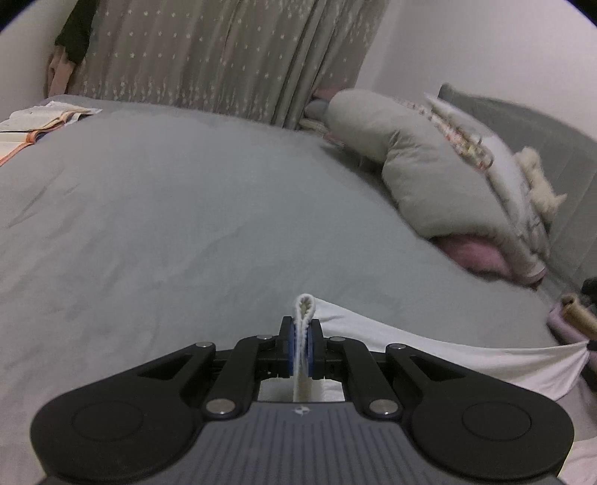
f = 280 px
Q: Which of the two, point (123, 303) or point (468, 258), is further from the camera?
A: point (468, 258)
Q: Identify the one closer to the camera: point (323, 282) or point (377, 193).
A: point (323, 282)
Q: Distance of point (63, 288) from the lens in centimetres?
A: 20.2
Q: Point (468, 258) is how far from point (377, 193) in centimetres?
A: 35.8
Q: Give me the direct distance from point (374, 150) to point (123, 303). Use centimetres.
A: 83.5
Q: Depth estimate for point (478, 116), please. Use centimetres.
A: 110.4
